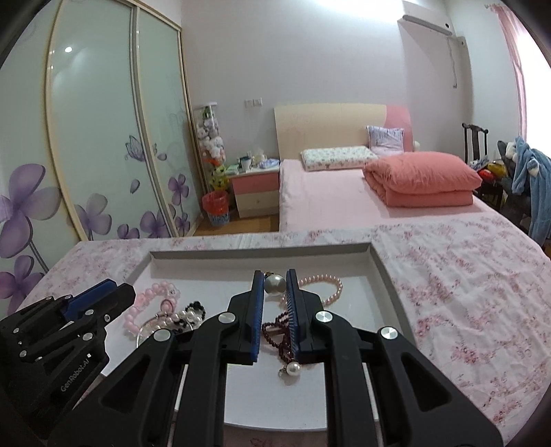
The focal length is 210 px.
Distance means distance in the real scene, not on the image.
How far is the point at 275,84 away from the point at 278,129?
1.584 ft

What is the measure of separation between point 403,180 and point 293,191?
0.695m

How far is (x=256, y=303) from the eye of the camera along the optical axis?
89 millimetres

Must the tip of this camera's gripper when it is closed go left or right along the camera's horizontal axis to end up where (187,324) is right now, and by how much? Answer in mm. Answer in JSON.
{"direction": "left", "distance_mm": 99}

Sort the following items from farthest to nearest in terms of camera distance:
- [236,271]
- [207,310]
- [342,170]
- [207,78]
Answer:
[207,78], [342,170], [236,271], [207,310]

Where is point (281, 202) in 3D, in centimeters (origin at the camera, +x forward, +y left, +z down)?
(129.5, -3.9, -12.6)

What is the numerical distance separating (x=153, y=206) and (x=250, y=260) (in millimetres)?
1427

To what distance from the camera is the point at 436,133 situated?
1.845 meters

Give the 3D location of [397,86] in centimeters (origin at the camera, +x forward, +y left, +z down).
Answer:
(167.5, -133.4, -149.7)

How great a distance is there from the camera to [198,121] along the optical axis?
1.867 metres

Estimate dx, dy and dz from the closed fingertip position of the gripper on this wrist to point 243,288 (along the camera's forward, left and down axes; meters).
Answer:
(0.125, 0.040, 0.045)

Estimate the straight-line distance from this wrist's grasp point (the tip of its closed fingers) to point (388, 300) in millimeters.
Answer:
137

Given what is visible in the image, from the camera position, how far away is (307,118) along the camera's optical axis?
1.897 meters

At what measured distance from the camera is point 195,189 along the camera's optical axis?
209.7 centimetres

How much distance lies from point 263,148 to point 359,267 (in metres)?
2.051

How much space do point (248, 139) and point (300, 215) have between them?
1.349m

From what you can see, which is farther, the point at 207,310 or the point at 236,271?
the point at 236,271

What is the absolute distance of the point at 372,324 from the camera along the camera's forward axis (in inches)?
7.14

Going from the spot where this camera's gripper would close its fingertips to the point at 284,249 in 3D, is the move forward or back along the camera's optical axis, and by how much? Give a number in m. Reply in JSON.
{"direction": "forward", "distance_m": 0.140}

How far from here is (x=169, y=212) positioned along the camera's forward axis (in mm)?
1571

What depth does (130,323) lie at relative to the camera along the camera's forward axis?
0.639 ft

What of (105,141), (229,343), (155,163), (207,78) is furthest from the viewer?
(207,78)

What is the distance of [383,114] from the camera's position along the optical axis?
1.793 meters

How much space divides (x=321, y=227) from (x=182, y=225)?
1.317 m

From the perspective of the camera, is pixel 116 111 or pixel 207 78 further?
pixel 207 78

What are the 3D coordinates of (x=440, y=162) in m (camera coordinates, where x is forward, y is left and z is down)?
(0.921, -0.965, -0.353)

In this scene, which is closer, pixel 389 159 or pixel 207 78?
pixel 389 159
